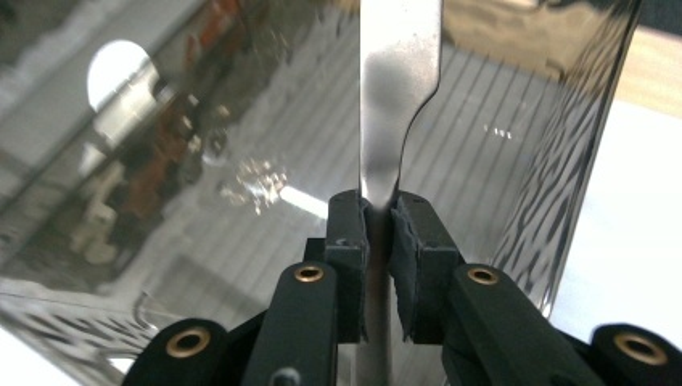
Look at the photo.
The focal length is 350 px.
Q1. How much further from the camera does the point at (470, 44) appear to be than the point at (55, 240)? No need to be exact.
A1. 0.09 metres.

